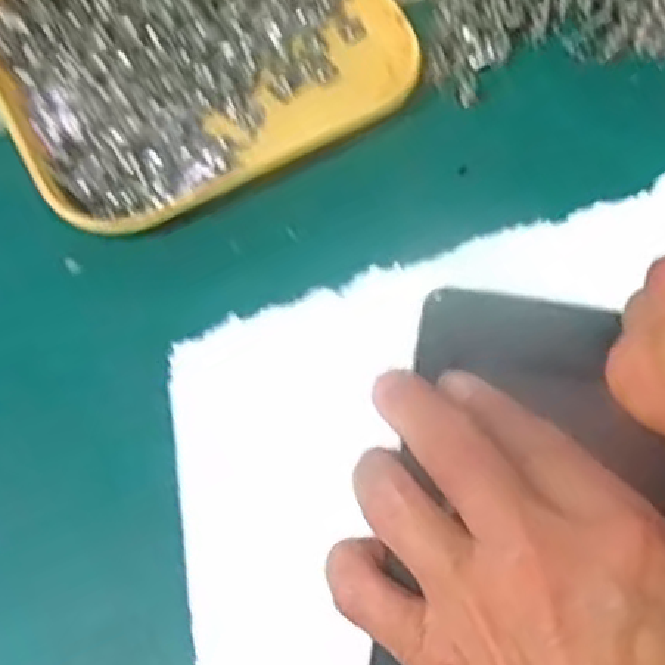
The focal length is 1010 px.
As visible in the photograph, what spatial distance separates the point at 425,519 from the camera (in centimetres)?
26.2

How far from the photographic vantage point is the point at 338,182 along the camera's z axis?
0.374 m

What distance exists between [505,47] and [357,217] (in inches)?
3.52

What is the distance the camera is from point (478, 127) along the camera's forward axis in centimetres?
37.9

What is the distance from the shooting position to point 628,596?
237mm

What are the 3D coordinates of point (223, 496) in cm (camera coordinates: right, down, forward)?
(-3.3, 5.0, 31.2)

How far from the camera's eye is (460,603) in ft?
0.833

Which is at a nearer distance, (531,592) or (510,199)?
(531,592)

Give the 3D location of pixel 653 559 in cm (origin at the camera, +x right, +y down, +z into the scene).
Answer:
(7.8, 5.5, 24.0)

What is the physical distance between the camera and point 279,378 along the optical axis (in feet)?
1.067

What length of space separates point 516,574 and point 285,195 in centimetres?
17.7

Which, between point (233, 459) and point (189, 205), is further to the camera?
point (189, 205)

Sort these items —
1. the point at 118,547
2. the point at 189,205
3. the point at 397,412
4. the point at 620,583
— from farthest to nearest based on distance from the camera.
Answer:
the point at 189,205
the point at 118,547
the point at 397,412
the point at 620,583

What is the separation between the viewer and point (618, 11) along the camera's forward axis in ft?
1.267

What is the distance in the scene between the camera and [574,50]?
0.385 metres

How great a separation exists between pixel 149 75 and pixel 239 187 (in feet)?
0.185

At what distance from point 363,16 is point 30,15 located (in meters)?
0.127

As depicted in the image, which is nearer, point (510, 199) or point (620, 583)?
point (620, 583)

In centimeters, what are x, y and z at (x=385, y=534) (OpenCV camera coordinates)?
(1.4, 5.3, 26.6)

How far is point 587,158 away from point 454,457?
15.9cm

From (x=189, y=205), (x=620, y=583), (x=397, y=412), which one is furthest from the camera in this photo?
(x=189, y=205)

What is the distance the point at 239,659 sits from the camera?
29.5 cm

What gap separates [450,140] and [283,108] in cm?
6.4
